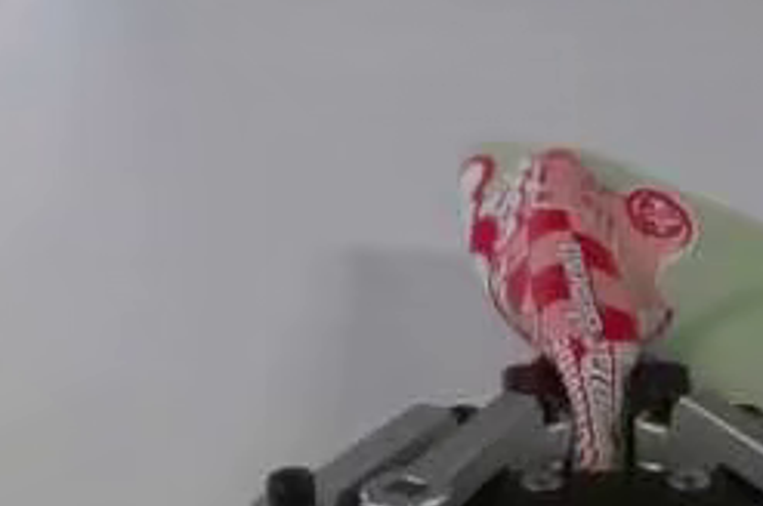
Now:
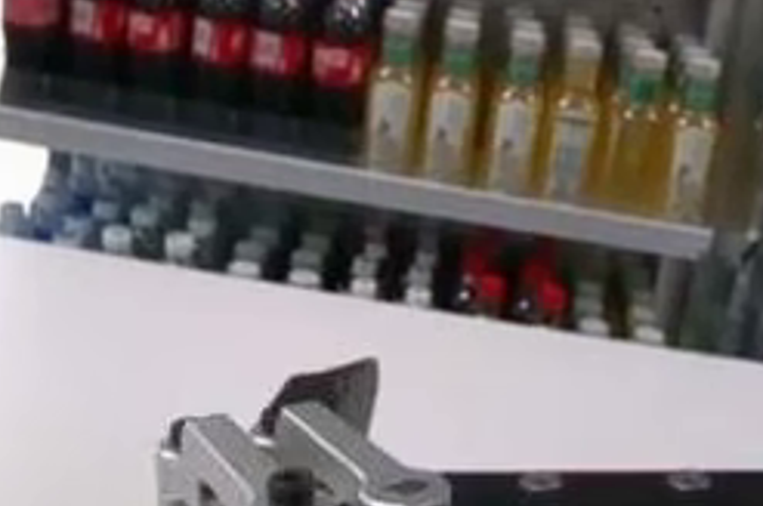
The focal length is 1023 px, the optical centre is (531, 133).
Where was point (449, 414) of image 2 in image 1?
[749, 18]
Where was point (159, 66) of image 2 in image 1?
out of view
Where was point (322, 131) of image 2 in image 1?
out of view
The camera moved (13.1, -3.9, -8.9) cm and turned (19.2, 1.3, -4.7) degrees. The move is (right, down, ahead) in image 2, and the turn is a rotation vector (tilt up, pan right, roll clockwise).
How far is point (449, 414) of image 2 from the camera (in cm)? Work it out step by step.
In image 1: (749, 18)
Lens distortion: small
With the camera's turn undone = (749, 18) rotated by (-19.2, -1.3, 4.7) degrees = (724, 382)
Disparity in x = 724 − 449 = 275 px
Pixels from centre = 724 − 531 = 193 px
Depth = (focal length × move right − pixels from centre × move ahead) / disparity = (1023 × 13.1 − 193 × (-8.9)) / 275 = (13401.3 − (-1717.7)) / 275 = 15119 / 275 = 55.0 cm
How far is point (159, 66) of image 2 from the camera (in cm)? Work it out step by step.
In image 1: out of view, so can't triangulate
Depth by eye ≈ 118.0 cm
